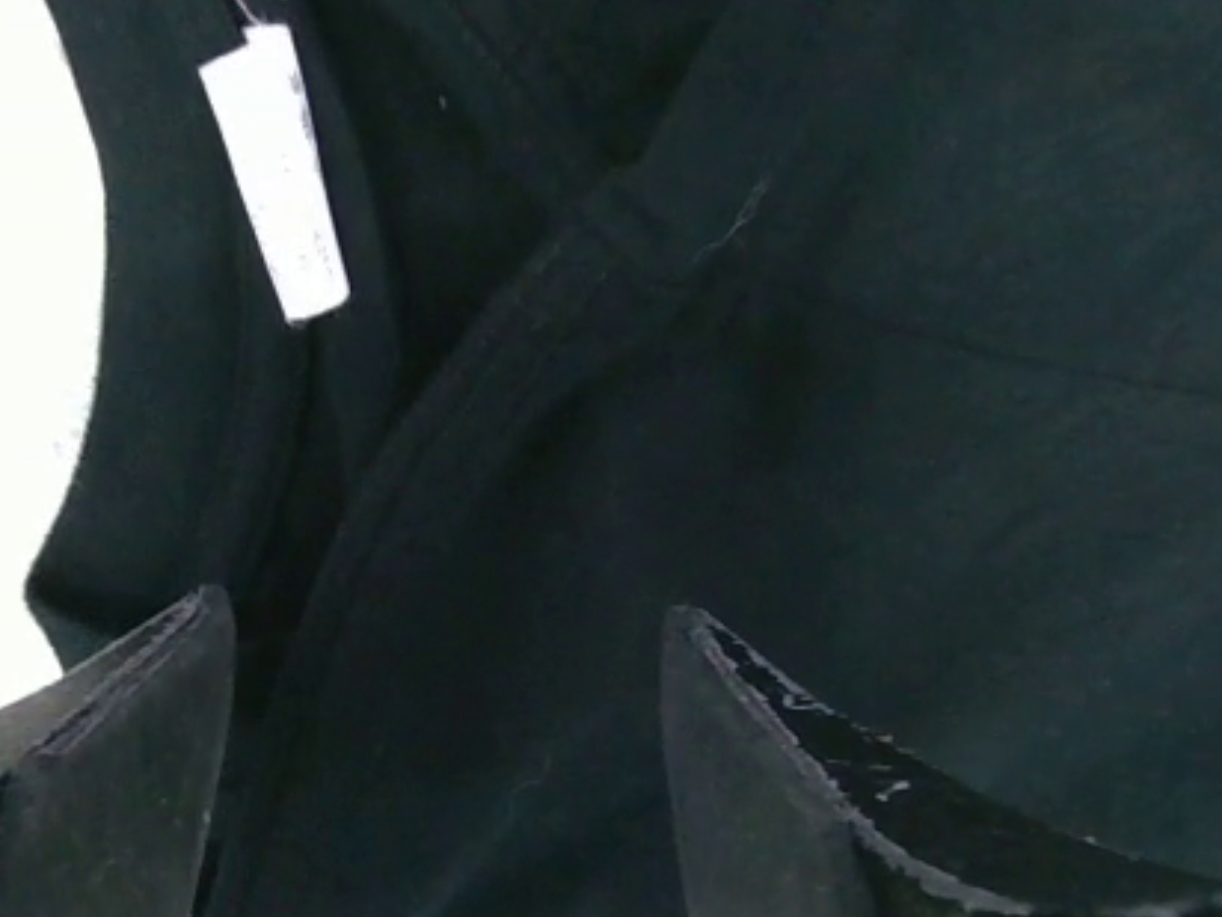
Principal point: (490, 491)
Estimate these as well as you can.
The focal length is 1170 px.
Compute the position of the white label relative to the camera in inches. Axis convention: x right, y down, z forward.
(-1.1, -1.9, 5.3)
